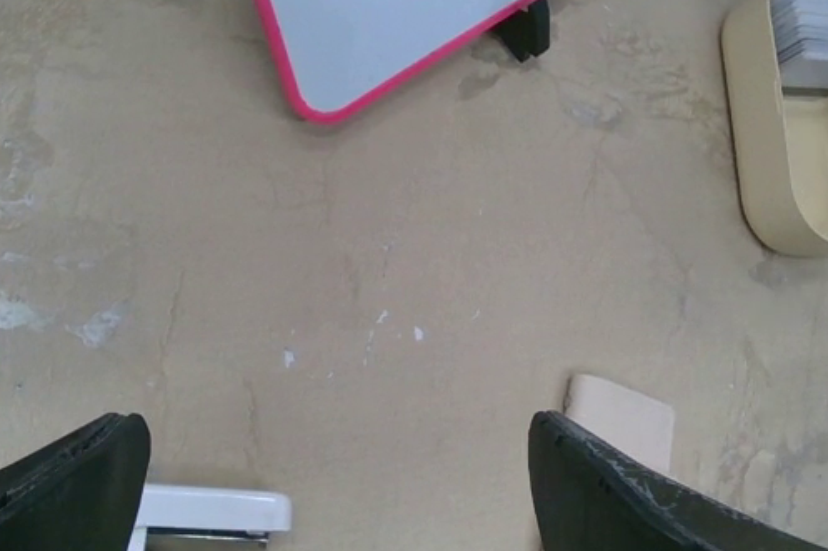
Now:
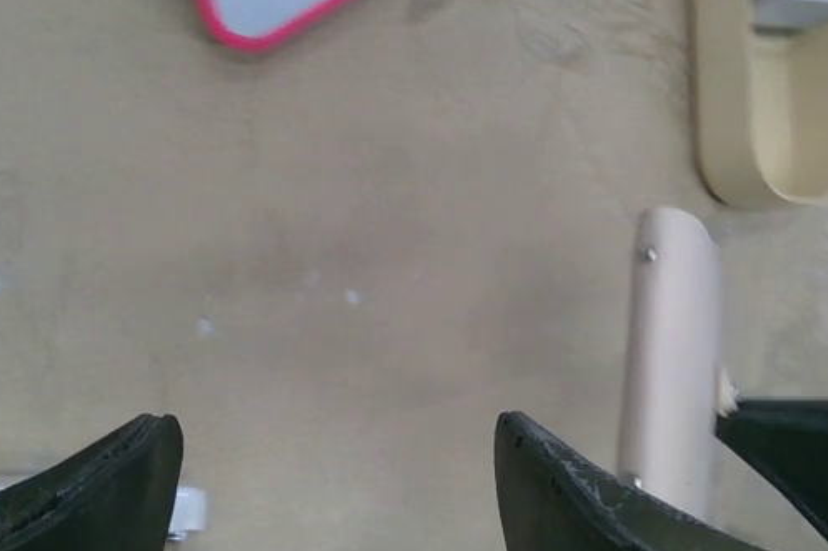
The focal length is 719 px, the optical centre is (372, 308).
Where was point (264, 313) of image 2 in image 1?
[340, 347]
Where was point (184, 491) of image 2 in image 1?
[267, 499]
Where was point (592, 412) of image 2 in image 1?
[652, 447]
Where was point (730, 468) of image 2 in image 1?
[806, 515]
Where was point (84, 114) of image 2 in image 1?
[191, 179]
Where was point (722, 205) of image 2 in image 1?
[771, 253]
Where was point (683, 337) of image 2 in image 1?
moved
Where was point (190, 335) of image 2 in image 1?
[277, 364]
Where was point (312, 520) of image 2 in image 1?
[385, 537]
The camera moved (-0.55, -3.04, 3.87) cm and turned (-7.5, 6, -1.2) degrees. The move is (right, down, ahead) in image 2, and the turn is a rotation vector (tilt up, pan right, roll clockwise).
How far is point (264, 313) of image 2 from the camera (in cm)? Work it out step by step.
Match in image 1: (340, 347)
Lens distortion: small
Corrected for the turn = (340, 347) rotated by (7.5, -6, 1.2) degrees = (264, 251)
Parallax in y = 251 − 313 = -62 px
Pixels from centre = 251 − 308 = -57 px
Depth = (focal length × move down − pixels from centre × move ahead) ÷ parallax = (719 × (-3.04) − (-57) × 3.87) ÷ (-62) = (-2185.76 − (-220.59)) ÷ (-62) = -1965.17 ÷ (-62) = 31.7 cm
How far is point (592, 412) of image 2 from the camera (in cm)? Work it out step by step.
Match in image 1: (652, 447)
Lens distortion: small
Corrected for the turn = (652, 447) rotated by (7.5, -6, 1.2) degrees = (563, 353)
Parallax in y = 353 − 412 = -59 px
Pixels from centre = 353 − 308 = 45 px
Depth = (focal length × move down − pixels from centre × move ahead) ÷ parallax = (719 × (-3.04) − 45 × 3.87) ÷ (-59) = (-2185.76 − 174.15) ÷ (-59) = -2359.91 ÷ (-59) = 40.0 cm
